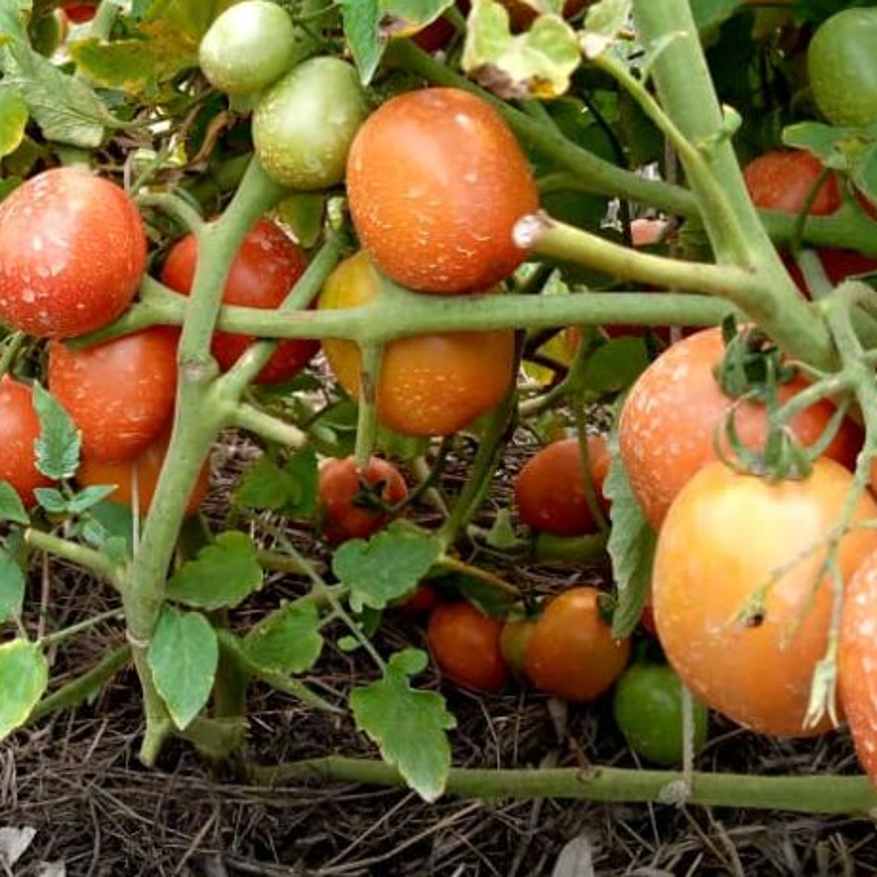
1. What depth does the camera see the green unripe tomato at (x=876, y=67) at?
584 millimetres
2. which is deeper the ripe red tomato at (x=746, y=571) or the spot at (x=414, y=336)
the spot at (x=414, y=336)
3. In this photo, does the spot at (x=468, y=679) lie less than 800 millimetres from the point the shot was taken from? Answer yes or no.
no
